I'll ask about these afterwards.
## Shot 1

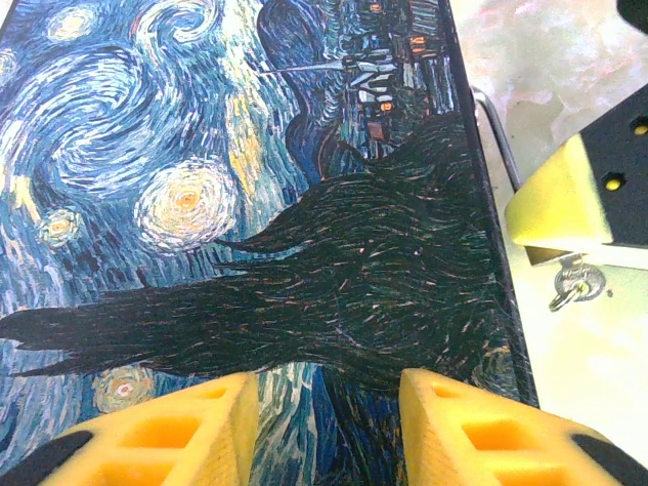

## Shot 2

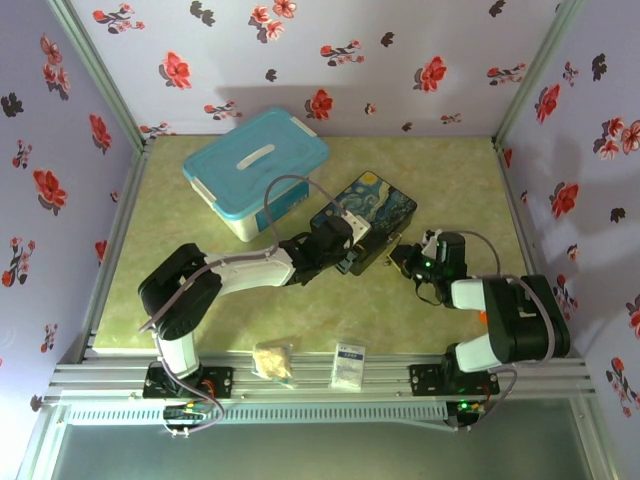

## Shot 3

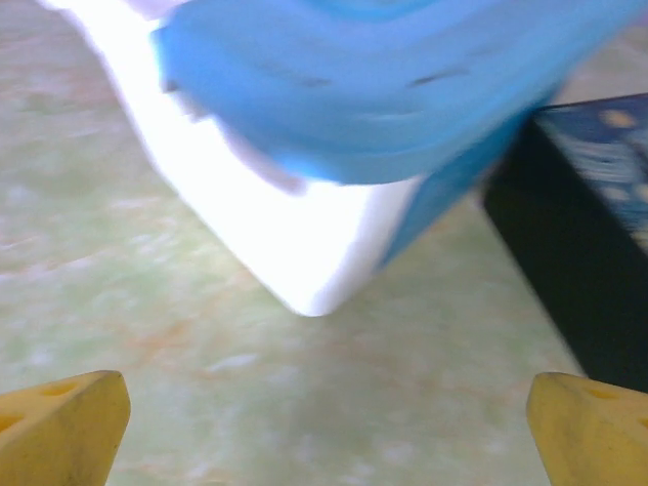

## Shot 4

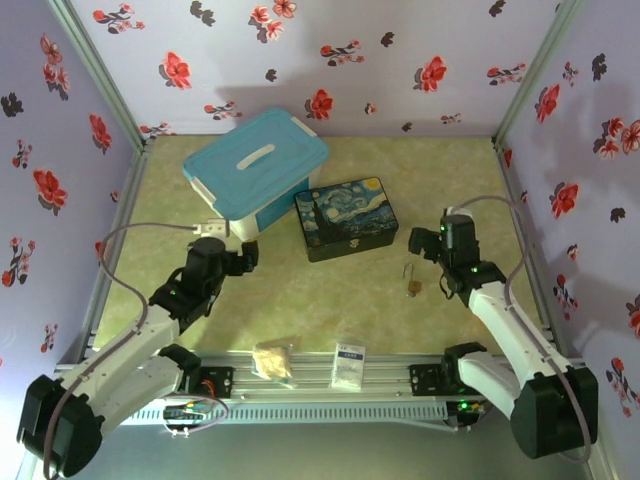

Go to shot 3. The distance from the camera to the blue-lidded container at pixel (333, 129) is 8.4 centimetres.
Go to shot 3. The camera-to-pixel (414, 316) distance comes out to 26.0 centimetres.
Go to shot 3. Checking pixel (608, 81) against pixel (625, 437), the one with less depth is pixel (625, 437).
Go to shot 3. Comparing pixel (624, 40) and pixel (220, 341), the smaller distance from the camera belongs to pixel (220, 341).
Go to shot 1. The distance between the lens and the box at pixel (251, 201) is 12.3 centimetres.
